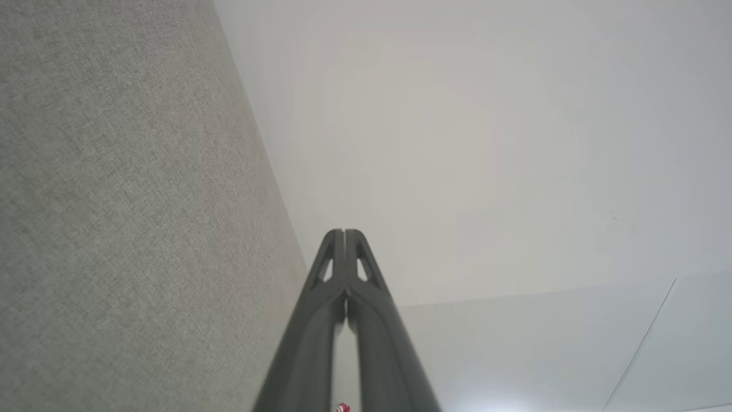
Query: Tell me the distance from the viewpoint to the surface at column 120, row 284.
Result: about 0.168 m
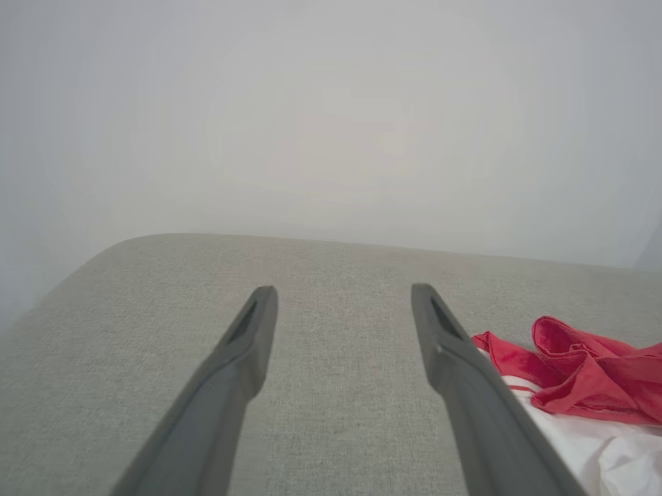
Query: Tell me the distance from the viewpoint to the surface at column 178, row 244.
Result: about 0.464 m
